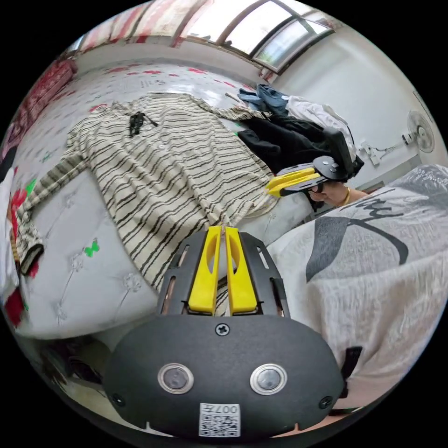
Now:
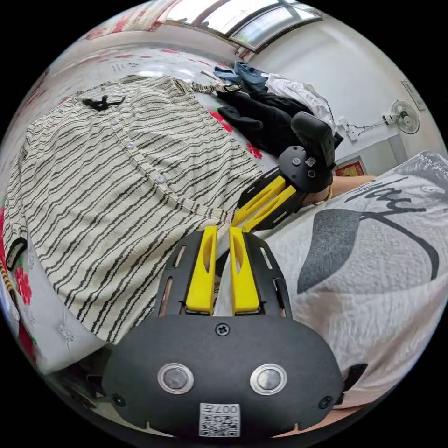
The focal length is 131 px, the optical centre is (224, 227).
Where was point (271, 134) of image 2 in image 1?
[290, 159]
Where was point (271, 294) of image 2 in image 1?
on the gripper
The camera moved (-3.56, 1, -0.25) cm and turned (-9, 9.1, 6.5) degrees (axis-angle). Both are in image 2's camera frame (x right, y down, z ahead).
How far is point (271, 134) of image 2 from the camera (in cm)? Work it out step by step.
Same point in image 1: (290, 159)
Lens distortion: too large to triangulate
Depth by eye ≈ 46.6 cm
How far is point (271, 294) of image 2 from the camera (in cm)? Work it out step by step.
Same point in image 1: it moves with the camera, so can't triangulate
Depth by eye ≈ 6.6 cm
